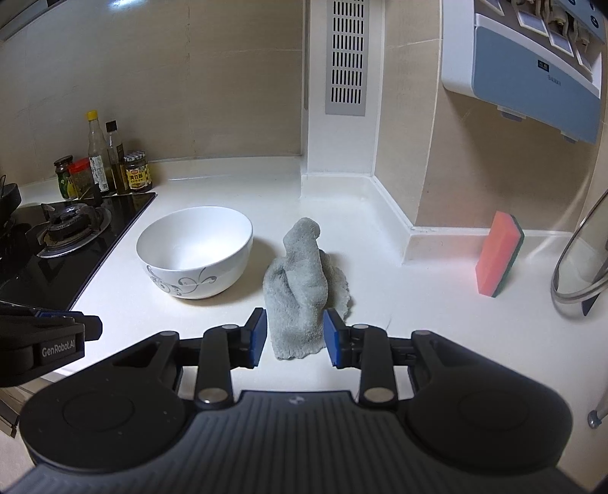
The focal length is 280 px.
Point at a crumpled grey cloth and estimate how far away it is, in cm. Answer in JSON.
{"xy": [300, 281], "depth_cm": 32.1}
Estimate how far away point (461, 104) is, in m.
0.294
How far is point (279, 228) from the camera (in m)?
0.519
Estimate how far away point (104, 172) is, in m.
0.620
